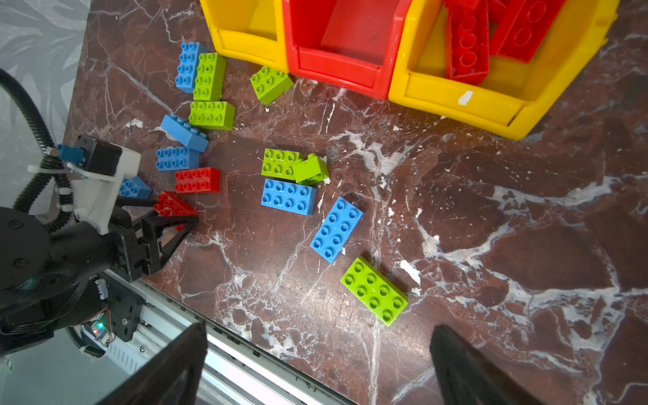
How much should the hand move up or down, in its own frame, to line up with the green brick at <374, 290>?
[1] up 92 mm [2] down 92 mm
2
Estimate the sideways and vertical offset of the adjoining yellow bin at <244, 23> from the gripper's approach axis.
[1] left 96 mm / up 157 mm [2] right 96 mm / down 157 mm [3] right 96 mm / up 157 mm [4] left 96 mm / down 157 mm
1
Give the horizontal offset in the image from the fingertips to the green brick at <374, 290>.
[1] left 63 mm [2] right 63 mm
2
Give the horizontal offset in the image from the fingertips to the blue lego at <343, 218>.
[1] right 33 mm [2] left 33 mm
1
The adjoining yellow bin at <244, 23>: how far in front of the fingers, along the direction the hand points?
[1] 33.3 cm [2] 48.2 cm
1
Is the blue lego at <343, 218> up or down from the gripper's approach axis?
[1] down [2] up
1
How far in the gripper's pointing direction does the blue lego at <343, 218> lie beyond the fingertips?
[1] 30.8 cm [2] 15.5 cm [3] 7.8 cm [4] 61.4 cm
2
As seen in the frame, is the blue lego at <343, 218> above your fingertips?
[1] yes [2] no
1
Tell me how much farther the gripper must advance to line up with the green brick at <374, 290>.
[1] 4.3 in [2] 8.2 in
1
